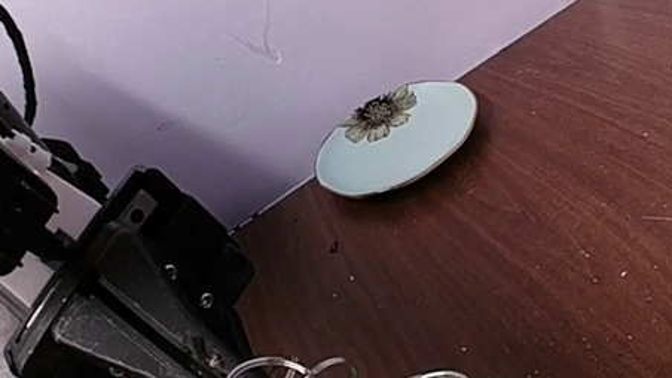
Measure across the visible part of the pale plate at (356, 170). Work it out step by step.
Physical span ≈ 19.2 cm
Opposite edges: (322, 186), (471, 95)
Span in pixels = √((471 - 322)² + (186 - 95)²) = 175 px
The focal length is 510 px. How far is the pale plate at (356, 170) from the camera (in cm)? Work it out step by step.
Depth = focal length × physical span / span in pixels = 510 × 19.2 / 175 = 56.0 cm
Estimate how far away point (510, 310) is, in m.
0.340
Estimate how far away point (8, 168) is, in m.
0.134
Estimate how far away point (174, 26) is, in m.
0.569
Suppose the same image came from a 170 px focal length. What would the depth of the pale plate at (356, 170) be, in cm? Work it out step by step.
Depth = focal length × physical span / span in pixels = 170 × 19.2 / 175 = 18.7 cm
